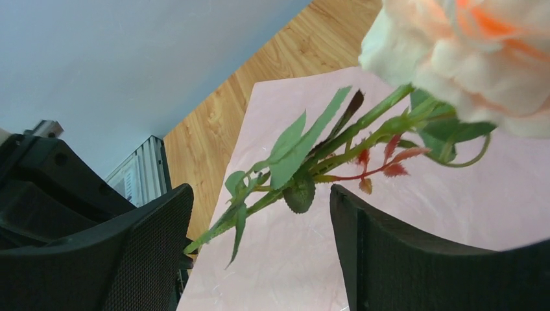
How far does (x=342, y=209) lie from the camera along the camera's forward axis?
4.74 inches

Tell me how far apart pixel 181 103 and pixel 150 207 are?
0.68 meters

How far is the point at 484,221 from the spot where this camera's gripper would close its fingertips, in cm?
30.1

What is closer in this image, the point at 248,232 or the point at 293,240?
the point at 293,240

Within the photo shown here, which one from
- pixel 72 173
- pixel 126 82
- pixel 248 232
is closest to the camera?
pixel 72 173

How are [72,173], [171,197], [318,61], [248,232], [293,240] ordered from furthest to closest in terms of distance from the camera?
[318,61]
[248,232]
[293,240]
[72,173]
[171,197]

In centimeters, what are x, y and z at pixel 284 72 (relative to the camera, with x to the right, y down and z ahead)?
(2.5, -17.1, 58.7)

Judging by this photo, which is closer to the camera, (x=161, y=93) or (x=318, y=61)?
(x=318, y=61)

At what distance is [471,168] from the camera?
1.112ft

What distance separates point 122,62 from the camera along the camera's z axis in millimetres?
610

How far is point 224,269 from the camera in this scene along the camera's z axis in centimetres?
48.7

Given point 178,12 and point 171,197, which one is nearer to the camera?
point 171,197

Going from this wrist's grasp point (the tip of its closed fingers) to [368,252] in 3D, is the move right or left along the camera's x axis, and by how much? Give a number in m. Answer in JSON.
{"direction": "right", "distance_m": 0.037}

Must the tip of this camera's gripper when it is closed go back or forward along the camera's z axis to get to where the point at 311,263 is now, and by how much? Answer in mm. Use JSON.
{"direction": "forward", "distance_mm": 256}

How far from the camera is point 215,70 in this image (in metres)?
0.70

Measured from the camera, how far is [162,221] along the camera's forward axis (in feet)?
0.35

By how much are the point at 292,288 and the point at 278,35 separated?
0.53 metres

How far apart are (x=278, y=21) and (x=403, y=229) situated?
660 millimetres

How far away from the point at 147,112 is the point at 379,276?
29.61 inches

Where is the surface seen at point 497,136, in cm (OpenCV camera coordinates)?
(27.3, -2.1, 33.6)

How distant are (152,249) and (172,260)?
2.3 centimetres

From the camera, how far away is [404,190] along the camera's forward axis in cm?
37.3

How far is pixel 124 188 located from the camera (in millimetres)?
772

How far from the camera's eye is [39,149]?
149 millimetres

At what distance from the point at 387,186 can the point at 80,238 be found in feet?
1.23

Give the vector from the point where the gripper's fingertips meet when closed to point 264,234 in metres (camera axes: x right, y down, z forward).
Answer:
(-0.008, 0.117, 0.320)

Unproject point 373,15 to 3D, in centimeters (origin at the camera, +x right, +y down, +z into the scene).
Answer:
(18.5, -25.2, 50.5)
